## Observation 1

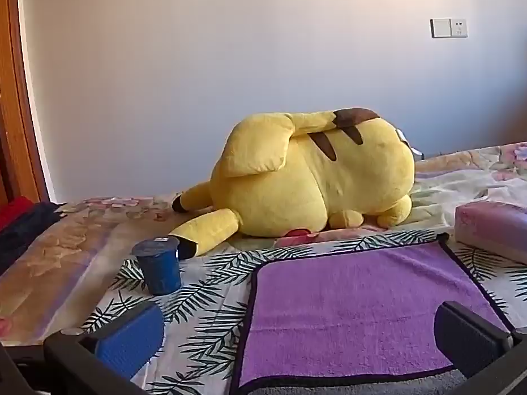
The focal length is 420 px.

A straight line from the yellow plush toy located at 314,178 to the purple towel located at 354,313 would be 34.0 cm long.
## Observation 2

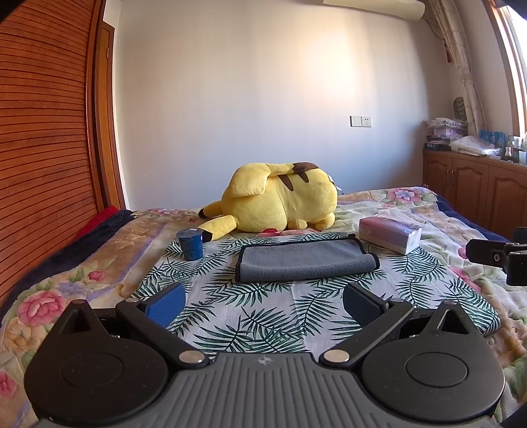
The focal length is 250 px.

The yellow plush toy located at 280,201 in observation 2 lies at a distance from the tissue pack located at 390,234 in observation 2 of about 36.0 cm.
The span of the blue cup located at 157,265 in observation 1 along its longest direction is 8.2 cm.
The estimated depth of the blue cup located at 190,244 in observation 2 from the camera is 56.7 cm.
